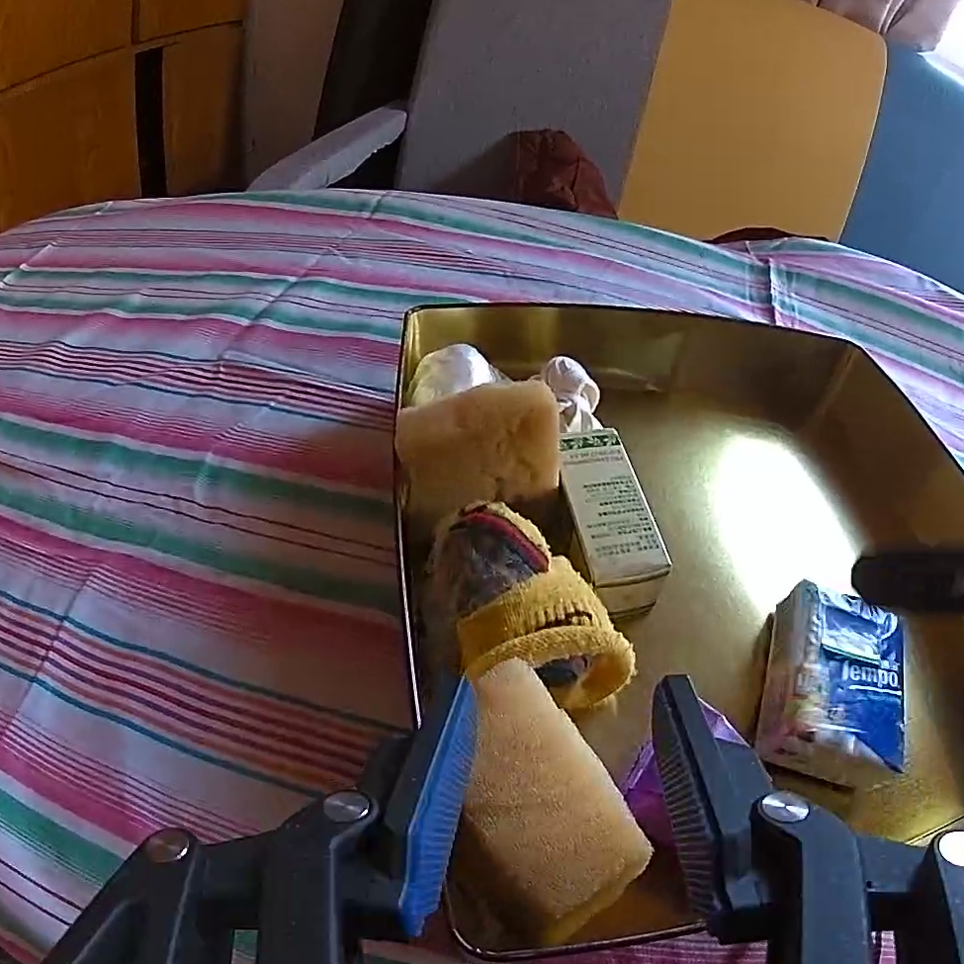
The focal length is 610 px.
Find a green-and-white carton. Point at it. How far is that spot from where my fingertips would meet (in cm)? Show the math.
Where the fingertips would meet: pixel (561, 686), depth: about 13.1 cm
Green-and-white carton: pixel (612, 522), depth: about 22.4 cm
Ahead = object depth - fingertip depth = 22.4 - 13.1 = 9.3 cm
Right of the fingertips: about 1.9 cm
Down from the fingertips: about -3.7 cm
Straight-line distance = sqrt(ahead^2 + right^2 + down^2) = sqrt(9.3^2 + 1.9^2 + (-3.7)^2) = 10.2 cm
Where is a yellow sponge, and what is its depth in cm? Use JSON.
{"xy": [479, 453], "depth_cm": 20.6}
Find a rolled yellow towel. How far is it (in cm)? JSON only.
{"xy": [548, 814], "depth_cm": 12.9}
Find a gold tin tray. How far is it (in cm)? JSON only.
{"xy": [864, 394], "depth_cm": 33.7}
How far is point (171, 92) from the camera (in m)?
0.70
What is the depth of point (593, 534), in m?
0.22
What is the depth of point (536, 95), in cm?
78.6
